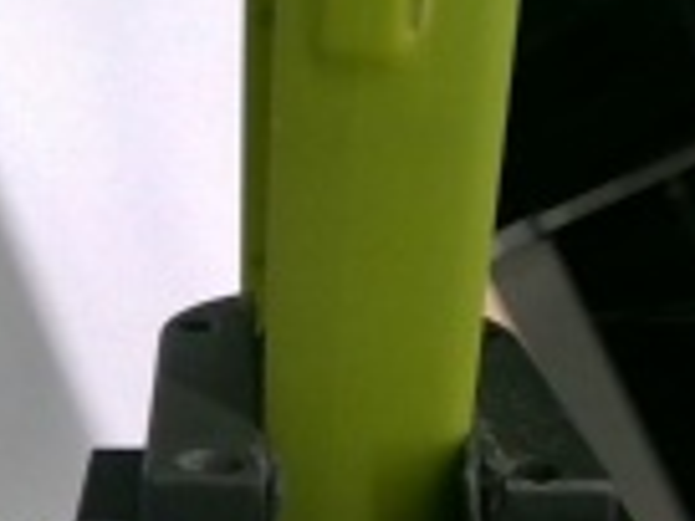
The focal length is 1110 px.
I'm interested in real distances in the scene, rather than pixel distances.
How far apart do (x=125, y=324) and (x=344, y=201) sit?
174 mm

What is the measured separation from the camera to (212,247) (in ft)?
0.925

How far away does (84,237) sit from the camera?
0.779ft

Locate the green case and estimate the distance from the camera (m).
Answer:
(385, 206), 0.071 m

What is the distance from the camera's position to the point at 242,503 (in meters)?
0.067

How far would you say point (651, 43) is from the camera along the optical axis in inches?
58.54

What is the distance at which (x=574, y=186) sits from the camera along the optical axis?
1.643 metres

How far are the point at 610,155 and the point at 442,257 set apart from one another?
5.208 feet

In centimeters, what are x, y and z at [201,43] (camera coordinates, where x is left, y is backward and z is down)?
(4.3, -32.4, -6.3)

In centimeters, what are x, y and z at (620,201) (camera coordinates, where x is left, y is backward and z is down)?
(-38.4, -164.5, -8.2)

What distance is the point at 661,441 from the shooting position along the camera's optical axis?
1730 mm

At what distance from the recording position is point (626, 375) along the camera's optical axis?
1.716 metres

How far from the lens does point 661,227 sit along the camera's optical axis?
1.642 m

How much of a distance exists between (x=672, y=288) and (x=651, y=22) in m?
0.417
